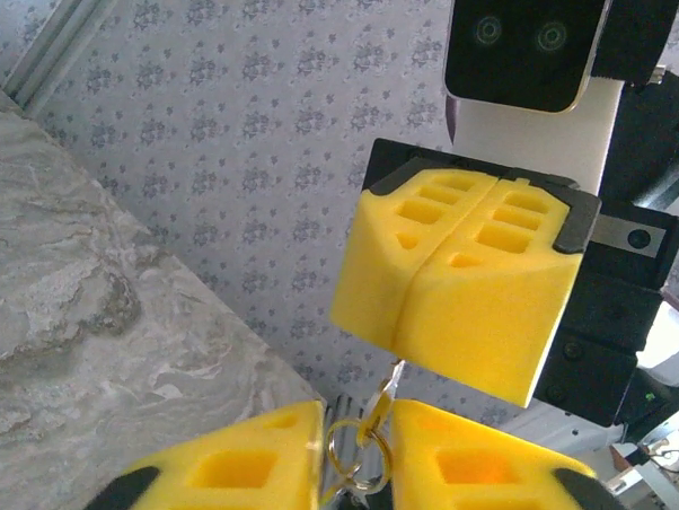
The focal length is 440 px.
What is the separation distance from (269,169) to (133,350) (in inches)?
13.84

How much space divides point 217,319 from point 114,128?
0.367 m

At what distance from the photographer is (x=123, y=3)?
27.06 inches

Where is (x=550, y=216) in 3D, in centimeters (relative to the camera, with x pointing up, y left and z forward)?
(0.9, -5.0, 10.2)

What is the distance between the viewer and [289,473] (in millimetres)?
63

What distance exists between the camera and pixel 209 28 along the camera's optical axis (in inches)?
26.84

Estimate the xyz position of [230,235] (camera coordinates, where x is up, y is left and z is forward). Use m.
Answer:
(0.033, 0.183, 0.752)

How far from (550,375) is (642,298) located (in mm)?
35

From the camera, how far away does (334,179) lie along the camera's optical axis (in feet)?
2.337

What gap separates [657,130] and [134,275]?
0.582m

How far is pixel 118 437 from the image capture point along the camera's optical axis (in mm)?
407

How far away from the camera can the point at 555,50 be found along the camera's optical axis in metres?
0.124

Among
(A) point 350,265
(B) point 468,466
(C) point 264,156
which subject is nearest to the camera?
(B) point 468,466

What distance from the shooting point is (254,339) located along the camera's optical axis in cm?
69.7

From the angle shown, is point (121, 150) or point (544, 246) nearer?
point (544, 246)

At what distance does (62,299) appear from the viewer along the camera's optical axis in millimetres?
473

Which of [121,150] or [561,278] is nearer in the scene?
[561,278]
